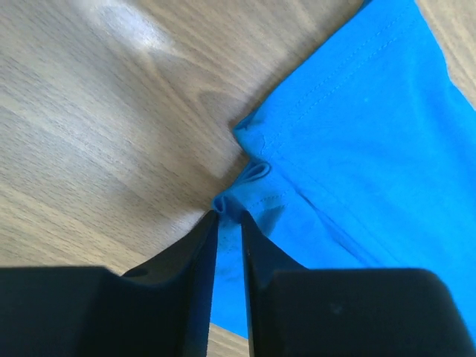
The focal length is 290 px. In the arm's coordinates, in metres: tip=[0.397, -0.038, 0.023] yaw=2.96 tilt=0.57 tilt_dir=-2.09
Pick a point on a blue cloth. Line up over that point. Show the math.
Blue cloth: at (358, 178)
Where the gripper would land: (227, 210)
Error right in the image ≈ 0.077 m
Error up in the image ≈ 0.011 m
Image right, in the arm's axes = (cos(yaw), sin(yaw)) = (cos(2.96), sin(2.96)) = (-0.984, 0.181)
Image up, in the arm's axes = (-sin(yaw), cos(yaw)) = (-0.181, -0.984)
Move = error right × image right + error up × image up = 0.077 × (-0.984, 0.181) + 0.011 × (-0.181, -0.984) = (-0.078, 0.003) m
New position = tip + move = (0.397, -0.038) + (-0.078, 0.003) = (0.319, -0.035) m
Length of the move = √((-0.078)² + 0.003²) = 0.078 m
Lined up before the move (within 0.02 m)? 0.078 ≥ 0.02, so no
